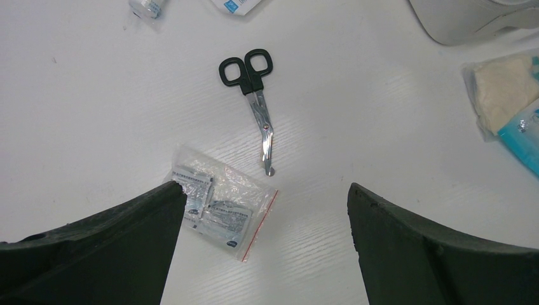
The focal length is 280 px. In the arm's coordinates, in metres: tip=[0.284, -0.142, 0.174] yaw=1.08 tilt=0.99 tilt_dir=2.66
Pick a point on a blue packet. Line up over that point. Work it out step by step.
Blue packet: at (519, 133)
Where the gripper would land: (272, 184)
Offset right in the picture ≈ 0.276 m
Offset up in the picture ≈ 0.058 m
Picture right, in the arm's axes = (cos(yaw), sin(yaw)) = (cos(1.08), sin(1.08)) = (0.471, 0.882)
Picture up, in the arm's axes = (-sin(yaw), cos(yaw)) = (-0.882, 0.471)
Move = offset right × picture right + offset up × picture up = 0.276 × (0.471, 0.882) + 0.058 × (-0.882, 0.471) = (0.079, 0.271) m
Goal = tip + move = (0.284, -0.142) + (0.079, 0.271) = (0.363, 0.129) m
Distance to move = √(0.079² + 0.271²) = 0.282 m
Lined up before moving (within 0.02 m)? 0.282 ≥ 0.02, so no
